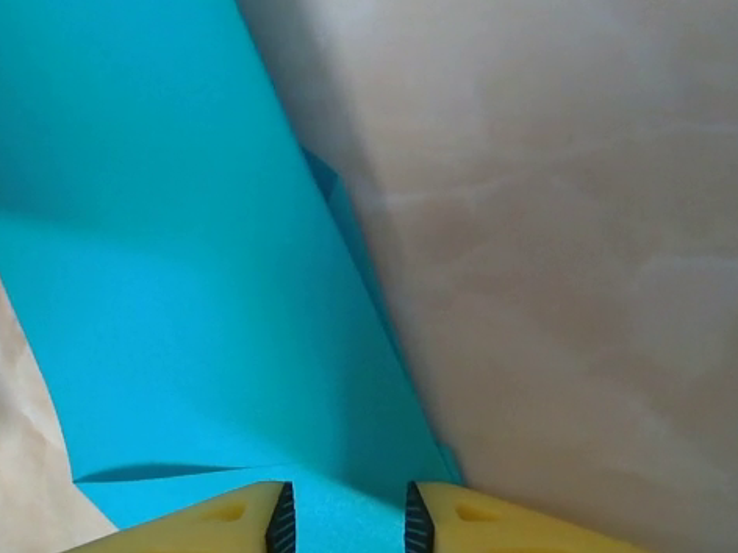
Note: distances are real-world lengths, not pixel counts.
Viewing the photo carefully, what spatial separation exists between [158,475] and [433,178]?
86mm

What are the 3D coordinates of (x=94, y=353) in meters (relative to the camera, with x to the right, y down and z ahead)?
(-0.057, 0.016, 0.125)

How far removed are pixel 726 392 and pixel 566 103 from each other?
0.037 metres

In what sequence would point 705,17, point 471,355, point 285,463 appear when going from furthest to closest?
point 285,463 → point 471,355 → point 705,17

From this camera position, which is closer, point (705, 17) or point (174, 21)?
point (705, 17)

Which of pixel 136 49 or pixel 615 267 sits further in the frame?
pixel 136 49

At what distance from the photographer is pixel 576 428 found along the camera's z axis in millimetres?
79

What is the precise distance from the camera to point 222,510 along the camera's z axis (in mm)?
80

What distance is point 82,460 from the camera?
0.452 ft

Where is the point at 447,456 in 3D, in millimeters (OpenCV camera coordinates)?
(11, 26, 89)

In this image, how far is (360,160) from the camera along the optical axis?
0.085 metres

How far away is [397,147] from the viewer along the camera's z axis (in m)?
0.082

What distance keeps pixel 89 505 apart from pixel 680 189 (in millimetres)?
141

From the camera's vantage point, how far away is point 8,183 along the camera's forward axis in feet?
0.415

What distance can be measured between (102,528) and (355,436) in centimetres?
8.5

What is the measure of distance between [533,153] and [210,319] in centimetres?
6.0

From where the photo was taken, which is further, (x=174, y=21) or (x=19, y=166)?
(x=19, y=166)

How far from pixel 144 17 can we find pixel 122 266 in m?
0.044

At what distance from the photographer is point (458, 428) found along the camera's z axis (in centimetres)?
8.7

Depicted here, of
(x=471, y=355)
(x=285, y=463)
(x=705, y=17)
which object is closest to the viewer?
(x=705, y=17)

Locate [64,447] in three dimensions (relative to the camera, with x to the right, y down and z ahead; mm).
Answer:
(-72, 41, 142)

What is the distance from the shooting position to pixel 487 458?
8.6 cm

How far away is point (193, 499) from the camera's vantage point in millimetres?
119
